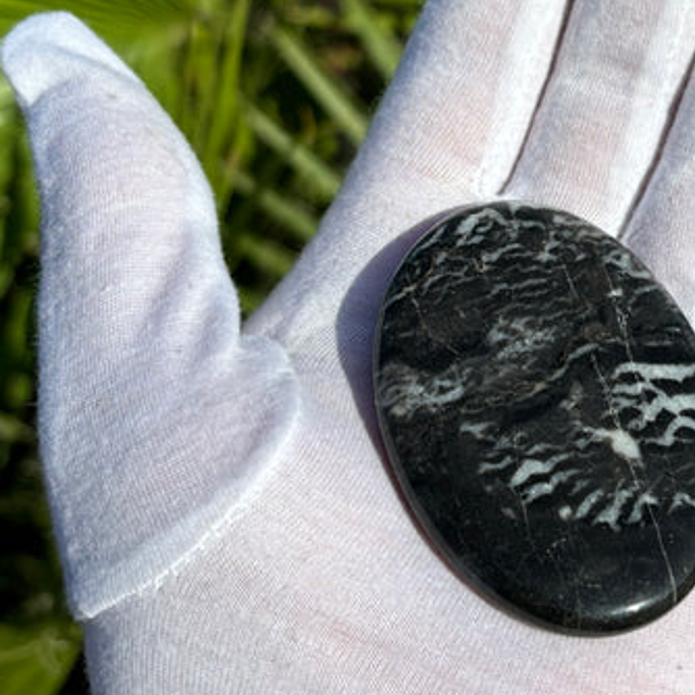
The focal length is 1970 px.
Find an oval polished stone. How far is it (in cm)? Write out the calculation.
Position in the image: (550, 419)
Edges: (454, 215), (646, 619)
Apparent span = √((646 - 454)² + (619 - 215)²) = 447 px
True span ≈ 6.9 cm
Depth = focal length · true span / apparent span = 1970 · 6.9 / 447 = 30.4 cm
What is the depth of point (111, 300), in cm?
30.2
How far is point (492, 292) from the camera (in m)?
0.314
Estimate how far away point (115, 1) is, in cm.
35.7
